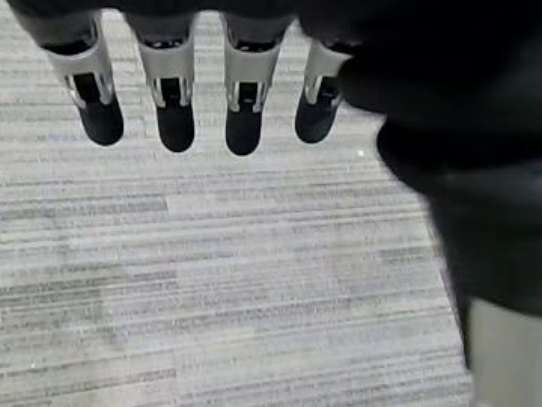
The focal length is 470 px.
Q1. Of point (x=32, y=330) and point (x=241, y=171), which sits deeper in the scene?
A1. Point (x=241, y=171)

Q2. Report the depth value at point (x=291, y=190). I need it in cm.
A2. 71.4 cm

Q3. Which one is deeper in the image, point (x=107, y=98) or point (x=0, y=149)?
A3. Point (x=0, y=149)

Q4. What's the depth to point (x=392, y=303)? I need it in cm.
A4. 68.2 cm

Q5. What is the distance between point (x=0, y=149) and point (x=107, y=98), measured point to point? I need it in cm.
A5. 55.0 cm

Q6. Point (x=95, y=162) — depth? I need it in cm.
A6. 65.0 cm

